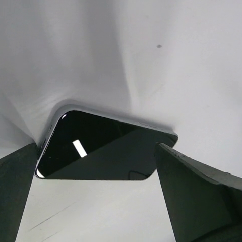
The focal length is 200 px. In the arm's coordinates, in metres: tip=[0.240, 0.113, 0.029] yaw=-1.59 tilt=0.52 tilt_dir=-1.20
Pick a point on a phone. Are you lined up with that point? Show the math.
Phone: pixel (100, 146)
Where the gripper would land: (86, 135)
Offset right in the picture: about 0.013 m
Offset up in the picture: about -0.019 m
Picture right, in the arm's axes = (cos(yaw), sin(yaw)) = (cos(-1.59), sin(-1.59)) = (-0.019, -1.000)
Picture up, in the arm's axes = (-sin(yaw), cos(yaw)) = (1.000, -0.019)
Move = offset right * picture right + offset up * picture up = 0.013 * (-0.019, -1.000) + (-0.019) * (1.000, -0.019) = (-0.019, -0.013) m
Target = tip + move = (0.240, 0.113) + (-0.019, -0.013) = (0.221, 0.100) m
Distance to move = sqrt((-0.019)^2 + (-0.013)^2) = 0.023 m
Lined up (within 0.02 m)? 0.023 >= 0.02, so no
